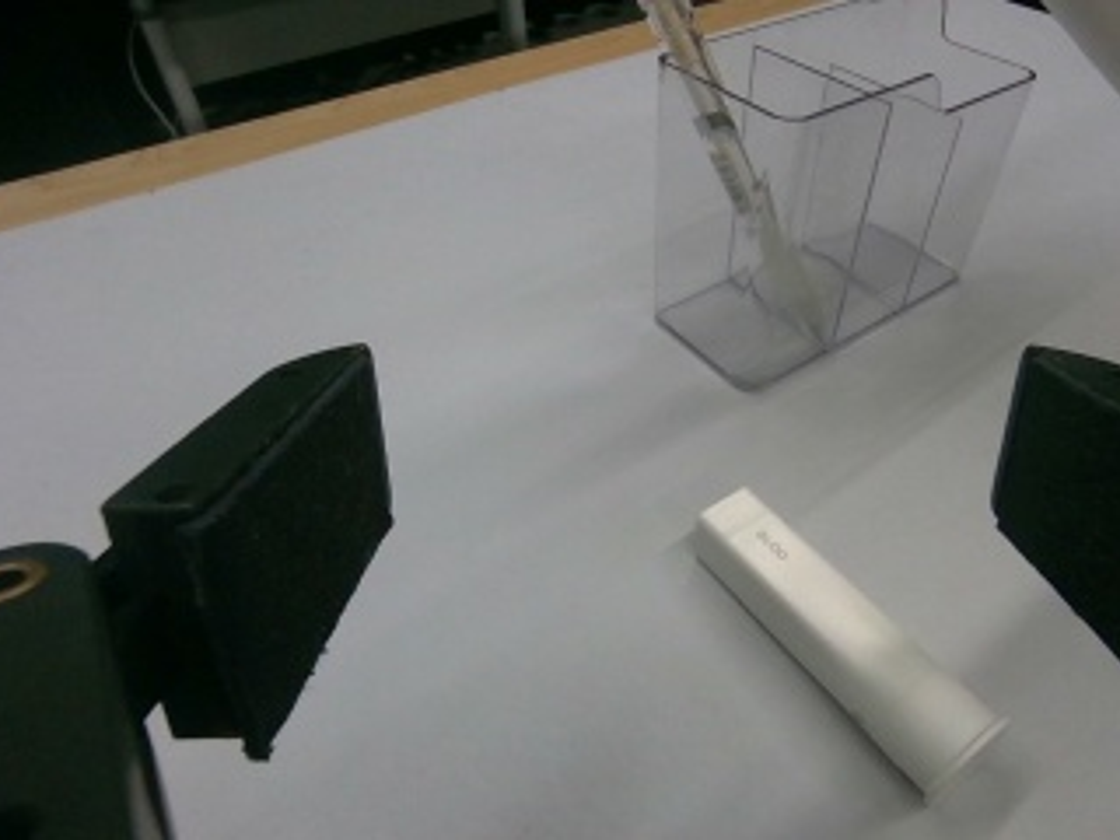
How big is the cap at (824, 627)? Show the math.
Real span ≈ 8.7 cm
Edges: (701, 513), (967, 761)
Apparent span = √((967 − 701)² + (761 − 513)²) = 364 px
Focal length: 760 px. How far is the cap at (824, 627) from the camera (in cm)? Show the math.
Depth = focal length × real span ÷ apparent span = 760 × 8.7 ÷ 364 = 18.2 cm
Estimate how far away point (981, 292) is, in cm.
32.2
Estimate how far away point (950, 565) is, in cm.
22.6
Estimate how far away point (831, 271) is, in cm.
25.8
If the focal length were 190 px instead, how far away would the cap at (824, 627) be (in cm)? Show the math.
Depth = focal length × real span ÷ apparent span = 190 × 8.7 ÷ 364 = 4.5 cm
